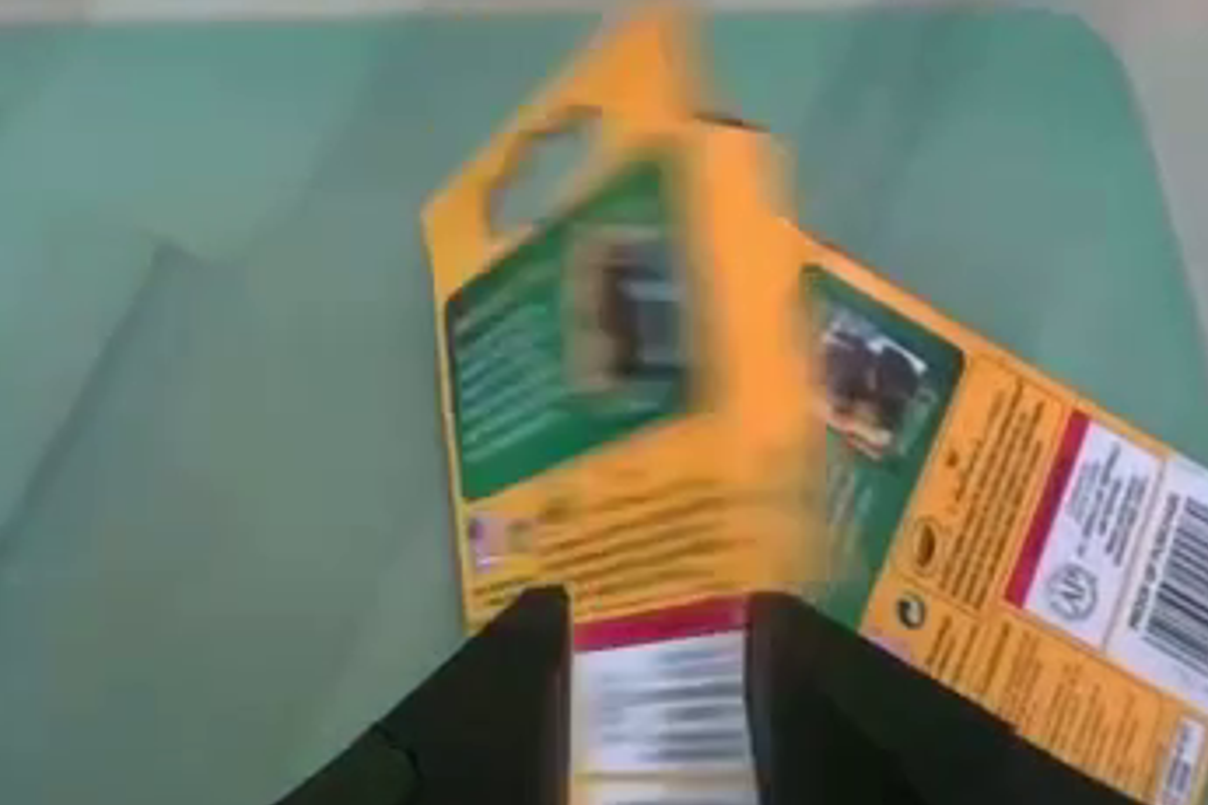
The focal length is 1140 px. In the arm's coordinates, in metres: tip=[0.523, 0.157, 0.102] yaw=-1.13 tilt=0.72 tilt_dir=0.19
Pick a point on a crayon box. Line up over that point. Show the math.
Crayon box: pixel (600, 428)
Going straight down, the gripper lands at: (621, 658)
Offset right in the picture ≈ -0.002 m
Offset up in the picture ≈ 0.026 m
Picture right, in the arm's axes = (cos(yaw), sin(yaw)) = (cos(-1.13), sin(-1.13)) = (0.427, -0.904)
Picture up, in the arm's axes = (-sin(yaw), cos(yaw)) = (0.904, 0.427)
Move = offset right * picture right + offset up * picture up = -0.002 * (0.427, -0.904) + 0.026 * (0.904, 0.427) = (0.023, 0.013) m
Goal = tip + move = (0.523, 0.157) + (0.023, 0.013) = (0.546, 0.170) m
Distance to move = sqrt(0.023^2 + 0.013^2) = 0.026 m
Lined up before moving (within 0.02 m)? 0.026 >= 0.02, so no
